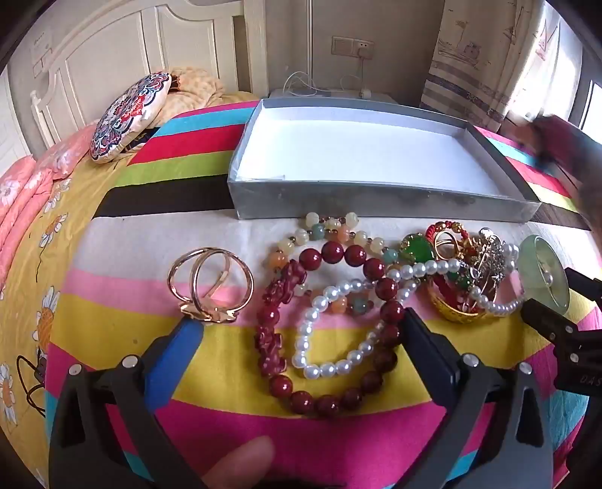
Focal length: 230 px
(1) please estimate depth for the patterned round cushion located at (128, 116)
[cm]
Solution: About 44.0 cm.
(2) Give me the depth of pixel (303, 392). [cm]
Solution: About 8.8 cm.
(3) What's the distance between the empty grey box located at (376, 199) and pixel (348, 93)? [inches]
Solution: About 33.5 in.
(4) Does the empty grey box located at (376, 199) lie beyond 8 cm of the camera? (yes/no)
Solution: Yes.
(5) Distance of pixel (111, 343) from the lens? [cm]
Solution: About 10.1 cm.
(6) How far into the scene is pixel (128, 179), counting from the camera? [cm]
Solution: About 20.0 cm.
